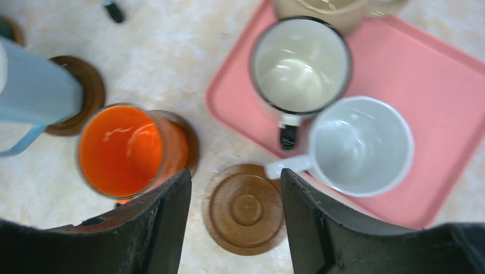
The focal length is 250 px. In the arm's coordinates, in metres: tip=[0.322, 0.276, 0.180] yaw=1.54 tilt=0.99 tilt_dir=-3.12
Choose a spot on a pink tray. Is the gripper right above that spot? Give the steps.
Pink tray: at (413, 72)
Spot straight below the gripper: (248, 170)
Error right in the picture ≈ 0.202 m
Error up in the picture ≈ 0.120 m
Picture right, in the arm's axes = (cos(yaw), sin(yaw)) = (cos(1.54), sin(1.54)) = (0.031, 1.000)
Picture up, in the arm's axes = (-sin(yaw), cos(yaw)) = (-1.000, 0.031)
Move = error right × picture right + error up × picture up = 0.202 × (0.031, 1.000) + 0.120 × (-1.000, 0.031) = (-0.114, 0.206) m
Goal = tip + move = (0.322, 0.276) + (-0.114, 0.206) = (0.208, 0.482) m
Distance to move = √((-0.114)² + 0.206²) = 0.235 m
Lined up (within 0.02 m)? 0.235 ≥ 0.02, so no
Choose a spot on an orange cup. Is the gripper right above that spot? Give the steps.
Orange cup: at (132, 145)
Spot straight below the gripper: (248, 170)
Error right in the picture ≈ -0.144 m
Error up in the picture ≈ 0.029 m
Picture right, in the arm's axes = (cos(yaw), sin(yaw)) = (cos(1.54), sin(1.54)) = (0.031, 1.000)
Picture up, in the arm's axes = (-sin(yaw), cos(yaw)) = (-1.000, 0.031)
Move = error right × picture right + error up × picture up = -0.144 × (0.031, 1.000) + 0.029 × (-1.000, 0.031) = (-0.033, -0.143) m
Goal = tip + move = (0.322, 0.276) + (-0.033, -0.143) = (0.289, 0.133) m
Distance to move = √((-0.033)² + (-0.143)²) = 0.147 m
Lined up (within 0.02 m)? 0.147 ≥ 0.02, so no
